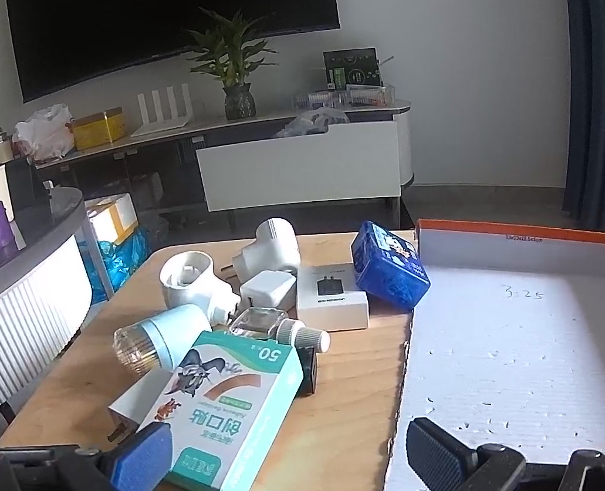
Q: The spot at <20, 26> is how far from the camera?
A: I'd estimate 1.37 m.
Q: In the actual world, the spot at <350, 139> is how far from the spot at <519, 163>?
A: 0.78 m
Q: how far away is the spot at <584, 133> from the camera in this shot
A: The depth is 1.22 m.
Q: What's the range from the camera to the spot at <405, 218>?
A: It's 1.44 m away.
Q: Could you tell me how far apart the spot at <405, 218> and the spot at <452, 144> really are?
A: About 0.37 m, straight-line.
